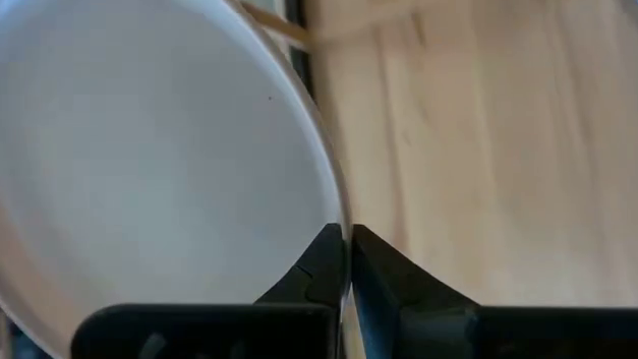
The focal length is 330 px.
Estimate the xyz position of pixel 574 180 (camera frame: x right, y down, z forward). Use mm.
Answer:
(200, 1, 255)

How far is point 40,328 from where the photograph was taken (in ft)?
0.514

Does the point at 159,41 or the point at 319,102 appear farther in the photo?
the point at 319,102

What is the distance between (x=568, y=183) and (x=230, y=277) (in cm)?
26.5

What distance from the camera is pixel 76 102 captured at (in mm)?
140

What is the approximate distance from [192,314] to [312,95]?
38.8cm

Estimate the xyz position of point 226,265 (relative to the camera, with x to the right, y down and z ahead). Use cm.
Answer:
(-4.0, 3.7, 14.0)

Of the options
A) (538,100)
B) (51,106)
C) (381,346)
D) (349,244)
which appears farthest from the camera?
(538,100)

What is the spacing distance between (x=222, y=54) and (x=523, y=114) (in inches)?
10.30

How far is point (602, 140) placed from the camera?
0.797 feet

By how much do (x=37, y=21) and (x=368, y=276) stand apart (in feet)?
0.505

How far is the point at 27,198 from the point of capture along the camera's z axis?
0.518 feet

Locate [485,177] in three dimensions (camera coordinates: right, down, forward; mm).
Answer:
(149, -2, 293)

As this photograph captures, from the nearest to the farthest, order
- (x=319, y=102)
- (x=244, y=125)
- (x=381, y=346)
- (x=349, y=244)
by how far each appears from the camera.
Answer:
(x=381, y=346) → (x=349, y=244) → (x=244, y=125) → (x=319, y=102)

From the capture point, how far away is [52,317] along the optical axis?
159 mm

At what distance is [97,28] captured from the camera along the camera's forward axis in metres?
0.124

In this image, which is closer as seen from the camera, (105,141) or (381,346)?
(381,346)

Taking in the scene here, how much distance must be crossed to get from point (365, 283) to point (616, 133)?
0.871 feet

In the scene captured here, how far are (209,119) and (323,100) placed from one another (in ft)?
0.949

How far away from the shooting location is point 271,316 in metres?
0.035

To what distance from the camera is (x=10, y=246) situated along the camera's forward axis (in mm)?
158

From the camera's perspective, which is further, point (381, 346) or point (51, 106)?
point (51, 106)

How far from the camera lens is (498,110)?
0.936 ft
